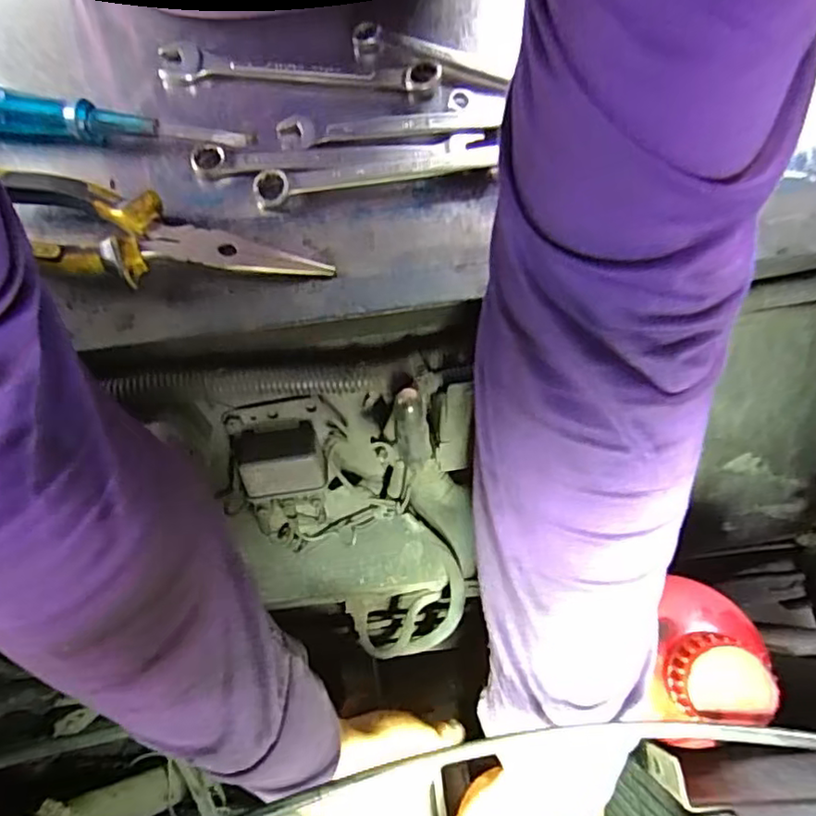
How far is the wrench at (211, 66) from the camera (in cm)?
37.2
